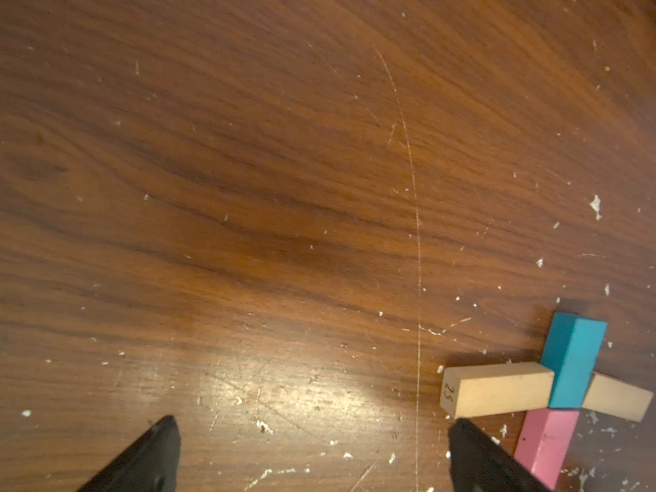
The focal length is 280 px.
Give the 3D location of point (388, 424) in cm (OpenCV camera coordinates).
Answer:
(3.7, 10.4, 16.9)

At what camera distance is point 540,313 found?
0.197m

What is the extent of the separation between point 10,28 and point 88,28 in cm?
2.4

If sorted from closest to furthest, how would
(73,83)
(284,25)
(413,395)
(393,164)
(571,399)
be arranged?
1. (73,83)
2. (284,25)
3. (393,164)
4. (413,395)
5. (571,399)

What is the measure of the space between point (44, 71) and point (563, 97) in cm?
25.6

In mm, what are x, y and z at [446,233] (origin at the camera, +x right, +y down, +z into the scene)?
(67, -6, 164)

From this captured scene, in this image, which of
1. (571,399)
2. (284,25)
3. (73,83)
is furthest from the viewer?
(571,399)

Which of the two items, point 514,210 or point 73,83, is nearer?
point 73,83

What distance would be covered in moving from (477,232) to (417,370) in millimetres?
85

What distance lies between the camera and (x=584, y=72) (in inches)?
7.09

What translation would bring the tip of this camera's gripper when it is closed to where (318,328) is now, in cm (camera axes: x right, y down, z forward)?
(0.1, -1.4, 5.3)

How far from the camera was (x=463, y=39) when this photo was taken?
0.152 m

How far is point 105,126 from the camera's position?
0.106 meters

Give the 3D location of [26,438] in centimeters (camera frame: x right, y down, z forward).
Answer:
(-13.2, 7.9, 10.8)

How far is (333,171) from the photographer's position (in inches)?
5.43

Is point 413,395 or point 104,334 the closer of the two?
point 104,334

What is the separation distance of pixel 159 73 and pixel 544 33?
200 mm

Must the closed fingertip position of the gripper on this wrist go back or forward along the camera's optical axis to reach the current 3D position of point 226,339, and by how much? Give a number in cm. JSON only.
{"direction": "forward", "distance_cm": 3.8}

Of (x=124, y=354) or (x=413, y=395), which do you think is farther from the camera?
(x=413, y=395)

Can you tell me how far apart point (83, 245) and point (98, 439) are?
3.35 inches

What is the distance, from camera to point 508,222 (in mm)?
177

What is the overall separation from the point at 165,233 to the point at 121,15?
0.257 feet

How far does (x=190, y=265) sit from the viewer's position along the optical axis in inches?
4.78

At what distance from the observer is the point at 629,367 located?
0.240 metres

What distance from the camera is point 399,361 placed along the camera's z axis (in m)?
0.165

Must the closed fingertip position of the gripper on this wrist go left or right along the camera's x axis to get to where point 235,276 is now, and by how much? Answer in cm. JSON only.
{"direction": "left", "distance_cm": 3.8}

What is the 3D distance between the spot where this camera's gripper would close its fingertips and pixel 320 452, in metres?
0.086
